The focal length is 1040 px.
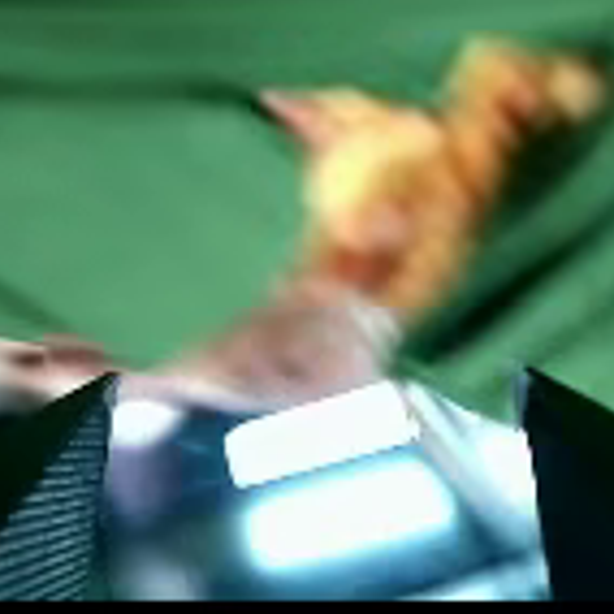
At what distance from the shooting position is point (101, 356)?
247 mm

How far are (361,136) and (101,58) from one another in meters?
0.062

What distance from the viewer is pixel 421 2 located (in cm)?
23.4

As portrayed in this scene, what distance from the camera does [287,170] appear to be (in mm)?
241

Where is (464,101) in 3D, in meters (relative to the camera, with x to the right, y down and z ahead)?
(0.037, -0.049, 0.245)

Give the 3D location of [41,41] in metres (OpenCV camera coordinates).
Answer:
(-0.056, -0.056, 0.216)

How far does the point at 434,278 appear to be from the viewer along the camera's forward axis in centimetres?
26.1

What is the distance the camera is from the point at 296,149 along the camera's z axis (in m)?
0.239

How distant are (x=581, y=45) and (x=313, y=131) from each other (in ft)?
0.225

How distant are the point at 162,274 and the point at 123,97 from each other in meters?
0.043

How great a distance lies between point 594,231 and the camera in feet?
0.877

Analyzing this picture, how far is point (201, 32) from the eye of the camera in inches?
8.82

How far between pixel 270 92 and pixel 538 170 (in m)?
0.071

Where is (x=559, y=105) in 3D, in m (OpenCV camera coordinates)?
(0.062, -0.049, 0.252)

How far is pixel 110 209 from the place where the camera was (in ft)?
0.767

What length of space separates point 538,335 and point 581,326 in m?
0.013

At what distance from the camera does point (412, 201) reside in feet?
0.825

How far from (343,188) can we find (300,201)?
1.1cm
